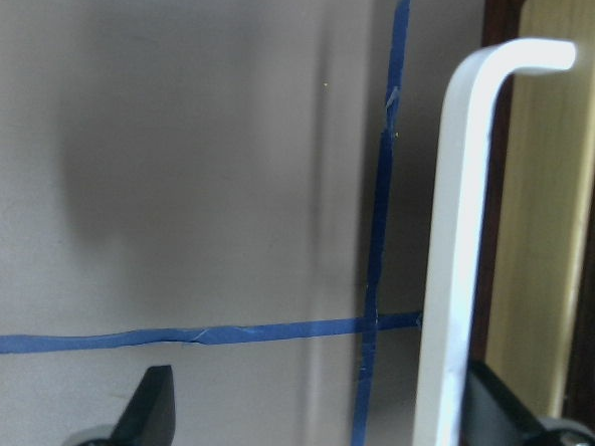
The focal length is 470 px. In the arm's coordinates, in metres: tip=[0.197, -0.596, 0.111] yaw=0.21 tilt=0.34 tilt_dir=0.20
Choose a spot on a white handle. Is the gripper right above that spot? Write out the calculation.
White handle: pixel (475, 83)
Where the gripper would land: (233, 285)
Offset right in the image ≈ 0.029 m
Offset up in the image ≈ 0.092 m
Image right, in the arm's axes = (cos(yaw), sin(yaw)) = (cos(0.21), sin(0.21)) = (0.978, 0.208)
Image up, in the arm's axes = (-sin(yaw), cos(yaw)) = (-0.208, 0.978)
Move = offset right × image right + offset up × image up = 0.029 × (0.978, 0.208) + 0.092 × (-0.208, 0.978) = (0.009, 0.096) m
Goal = tip + move = (0.197, -0.596) + (0.009, 0.096) = (0.206, -0.500) m
Distance to move = √(0.009² + 0.096²) = 0.096 m
Lined up (within 0.02 m)? 0.096 ≥ 0.02, so no
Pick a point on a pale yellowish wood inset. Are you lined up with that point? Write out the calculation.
Pale yellowish wood inset: pixel (551, 142)
Where the gripper would land: (233, 285)
Offset right in the image ≈ 0.067 m
Offset up in the image ≈ 0.077 m
Image right, in the arm's axes = (cos(yaw), sin(yaw)) = (cos(0.21), sin(0.21)) = (0.978, 0.208)
Image up, in the arm's axes = (-sin(yaw), cos(yaw)) = (-0.208, 0.978)
Move = offset right × image right + offset up × image up = 0.067 × (0.978, 0.208) + 0.077 × (-0.208, 0.978) = (0.050, 0.089) m
Goal = tip + move = (0.197, -0.596) + (0.050, 0.089) = (0.247, -0.507) m
Distance to move = √(0.050² + 0.089²) = 0.102 m
Lined up (within 0.02 m)? 0.102 ≥ 0.02, so no
